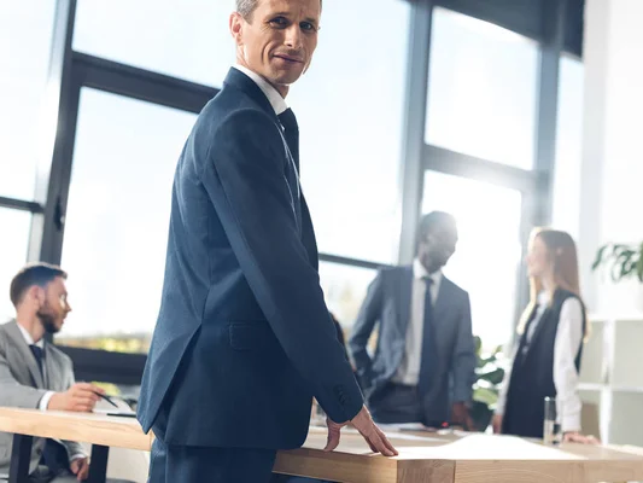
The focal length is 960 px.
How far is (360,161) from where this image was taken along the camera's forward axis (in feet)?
17.9

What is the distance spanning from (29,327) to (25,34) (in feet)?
5.21

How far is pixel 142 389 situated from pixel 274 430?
0.76ft

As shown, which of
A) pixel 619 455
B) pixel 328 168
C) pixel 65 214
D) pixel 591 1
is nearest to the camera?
pixel 619 455

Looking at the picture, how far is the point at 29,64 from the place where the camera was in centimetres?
435

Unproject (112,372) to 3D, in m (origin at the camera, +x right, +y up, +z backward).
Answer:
(-0.95, -0.60, -4.40)

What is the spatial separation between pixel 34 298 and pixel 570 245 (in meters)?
2.10

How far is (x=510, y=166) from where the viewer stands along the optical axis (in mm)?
6205

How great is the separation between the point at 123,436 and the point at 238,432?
2.29 feet

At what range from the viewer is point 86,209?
14.5 feet

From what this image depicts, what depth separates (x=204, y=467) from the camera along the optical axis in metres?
1.39

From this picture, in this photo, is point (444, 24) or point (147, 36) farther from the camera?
point (444, 24)

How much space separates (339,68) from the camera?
5.42 metres

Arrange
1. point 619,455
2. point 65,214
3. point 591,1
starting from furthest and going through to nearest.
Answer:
point 591,1
point 65,214
point 619,455

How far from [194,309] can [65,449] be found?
185cm

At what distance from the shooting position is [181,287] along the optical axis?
146 cm

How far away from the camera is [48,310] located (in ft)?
11.1

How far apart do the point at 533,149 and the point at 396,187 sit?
1264 mm

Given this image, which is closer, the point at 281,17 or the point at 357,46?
the point at 281,17

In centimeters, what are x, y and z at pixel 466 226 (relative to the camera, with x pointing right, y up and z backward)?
(90, 9, -600)

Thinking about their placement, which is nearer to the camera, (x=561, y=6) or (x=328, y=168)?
(x=328, y=168)

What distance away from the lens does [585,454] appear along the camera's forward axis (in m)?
2.10

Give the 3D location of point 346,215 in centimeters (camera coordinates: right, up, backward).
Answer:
(14, 14, -536)
